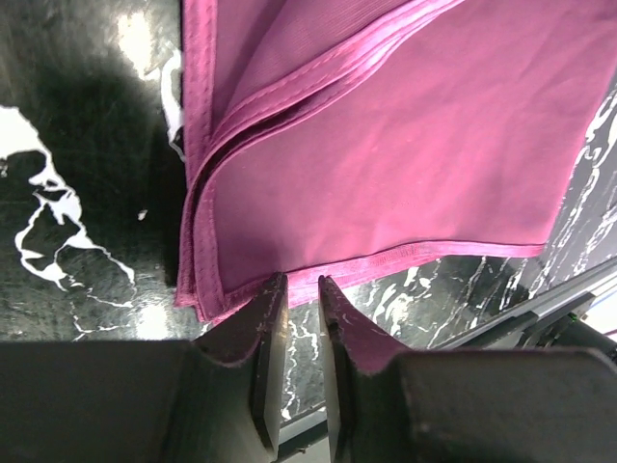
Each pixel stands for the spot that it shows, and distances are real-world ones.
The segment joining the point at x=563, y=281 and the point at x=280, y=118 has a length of 450 mm.
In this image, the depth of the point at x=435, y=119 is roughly 166 mm.
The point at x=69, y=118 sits 92 mm from the camera.
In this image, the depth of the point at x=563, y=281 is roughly 434 mm.
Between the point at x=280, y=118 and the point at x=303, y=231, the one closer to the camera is the point at x=280, y=118.
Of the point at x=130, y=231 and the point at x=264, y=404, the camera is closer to the point at x=264, y=404.
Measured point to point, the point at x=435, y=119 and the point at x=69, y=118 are 139 mm apart.
